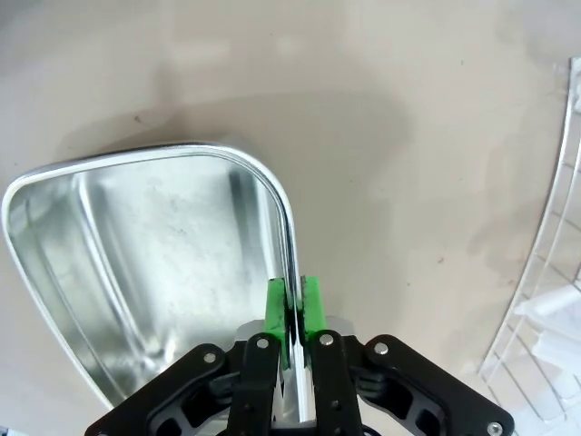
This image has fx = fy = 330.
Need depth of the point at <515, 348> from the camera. about 27.0 centimeters
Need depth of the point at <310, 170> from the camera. about 16.5 centimeters
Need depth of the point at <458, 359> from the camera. about 26.1 centimeters
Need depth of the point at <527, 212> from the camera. about 19.2 centimeters
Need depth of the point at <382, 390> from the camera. about 9.1 centimeters
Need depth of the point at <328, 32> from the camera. about 13.3 centimeters
